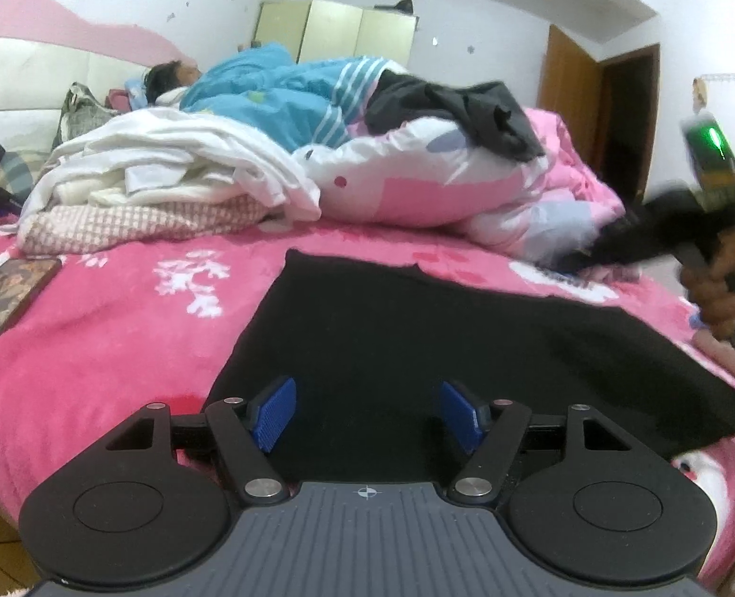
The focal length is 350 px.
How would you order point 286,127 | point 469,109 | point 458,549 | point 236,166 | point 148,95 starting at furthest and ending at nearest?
point 148,95, point 286,127, point 469,109, point 236,166, point 458,549

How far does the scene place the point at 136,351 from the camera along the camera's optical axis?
16.8 cm

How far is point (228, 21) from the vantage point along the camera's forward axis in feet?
4.61

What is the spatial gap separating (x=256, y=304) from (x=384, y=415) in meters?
0.14

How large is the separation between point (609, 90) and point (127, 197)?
3157 millimetres

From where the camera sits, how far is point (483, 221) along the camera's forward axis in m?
0.61

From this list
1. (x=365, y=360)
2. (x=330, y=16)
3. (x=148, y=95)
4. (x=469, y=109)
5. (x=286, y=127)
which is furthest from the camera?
(x=330, y=16)

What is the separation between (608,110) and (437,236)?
8.695 feet

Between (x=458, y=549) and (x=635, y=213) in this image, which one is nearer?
(x=458, y=549)

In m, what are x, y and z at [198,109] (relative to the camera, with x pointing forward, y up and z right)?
(0.586, 0.383, -0.342)

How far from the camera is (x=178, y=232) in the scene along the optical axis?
1.253ft

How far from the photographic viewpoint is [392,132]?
1.692 ft

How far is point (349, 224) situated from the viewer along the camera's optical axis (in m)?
0.62

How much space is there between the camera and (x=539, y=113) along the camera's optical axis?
0.84 meters

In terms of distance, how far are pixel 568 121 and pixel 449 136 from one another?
86.88 inches

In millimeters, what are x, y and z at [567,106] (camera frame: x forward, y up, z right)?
(1952, 1358, 1403)

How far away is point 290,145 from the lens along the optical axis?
0.62 meters

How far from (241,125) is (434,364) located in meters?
0.44

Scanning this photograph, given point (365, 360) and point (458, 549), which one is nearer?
point (458, 549)

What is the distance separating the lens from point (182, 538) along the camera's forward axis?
43 mm

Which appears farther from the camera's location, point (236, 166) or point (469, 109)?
point (469, 109)

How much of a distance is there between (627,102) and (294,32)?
2363 mm

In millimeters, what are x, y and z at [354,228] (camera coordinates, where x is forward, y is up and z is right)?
(607, 122, -23)
